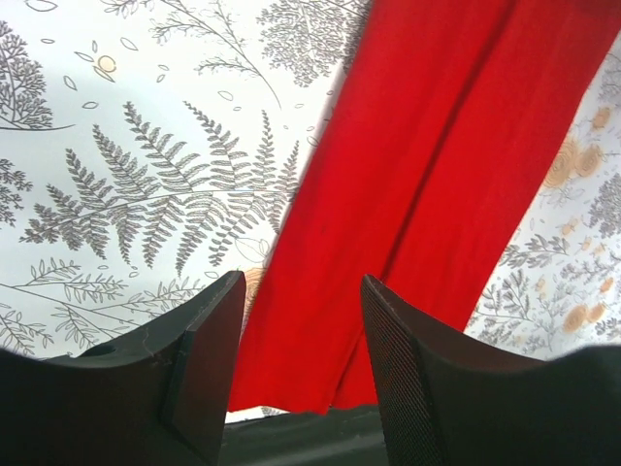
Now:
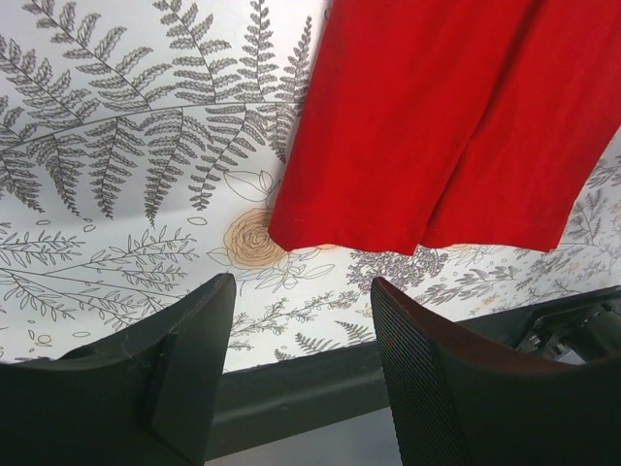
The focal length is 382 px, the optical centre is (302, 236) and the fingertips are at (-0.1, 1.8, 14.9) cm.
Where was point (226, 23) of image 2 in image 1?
[246, 142]
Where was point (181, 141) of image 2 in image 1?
[209, 214]
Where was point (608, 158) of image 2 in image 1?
[520, 244]
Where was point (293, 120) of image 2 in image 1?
[285, 204]
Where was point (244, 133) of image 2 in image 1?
[251, 211]
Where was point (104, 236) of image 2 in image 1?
[142, 281]
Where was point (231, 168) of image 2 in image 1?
[240, 235]
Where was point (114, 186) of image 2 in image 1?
[157, 243]
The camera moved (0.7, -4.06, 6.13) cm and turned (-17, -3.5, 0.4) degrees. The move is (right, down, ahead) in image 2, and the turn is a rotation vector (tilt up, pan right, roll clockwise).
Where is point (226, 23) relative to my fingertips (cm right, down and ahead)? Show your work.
In image 1: (246, 142)
Lens distortion: small
Without the rotation = (246, 142) rotated by (17, 3.5, -0.4) degrees = (263, 10)
Disparity in x = 263 − 226 = 37 px
Pixels from centre = 263 − 302 = -39 px
Depth = (focal length × move right − pixels from centre × move ahead) ÷ disparity = (382 × 0.7 − (-39) × 6.13) ÷ 37 = (267.4 − (-239.07)) ÷ 37 = 506.47 ÷ 37 = 13.7 cm
Right of the camera = (x − centre x) × depth ÷ focal length = (226 − 302) × 13.7 ÷ 382 = -2.7 cm
Down from the camera = (y − centre y) × depth ÷ focal length = (23 − 236) × 13.7 ÷ 382 = -7.6 cm
From the fingertips = (right, down, depth) − fingertips = (-2.7, -7.6, 13.7) − (-0.1, 1.8, 14.9) = (-2.6, -9.4, -1.2) cm
If I closed now, would that point be between the fingertips? no
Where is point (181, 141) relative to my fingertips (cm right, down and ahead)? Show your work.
In image 1: (209, 214)
Lens distortion: small
Without the rotation = (209, 214) rotated by (17, 3.5, -0.4) degrees = (228, 96)
Disparity in x = 228 − 181 = 47 px
Pixels from centre = 228 − 302 = -74 px
Depth = (focal length × move right − pixels from centre × move ahead) ÷ disparity = (382 × 0.7 − (-74) × 6.13) ÷ 47 = (267.4 − (-453.62)) ÷ 47 = 721.02 ÷ 47 = 15.3 cm
Right of the camera = (x − centre x) × depth ÷ focal length = (181 − 302) × 15.3 ÷ 382 = -4.8 cm
Down from the camera = (y − centre y) × depth ÷ focal length = (141 − 236) × 15.3 ÷ 382 = -3.8 cm
From the fingertips = (right, down, depth) − fingertips = (-4.8, -3.8, 15.3) − (-0.1, 1.8, 14.9) = (-4.7, -5.6, 0.4) cm
If I closed now, would that point be between the fingertips? no
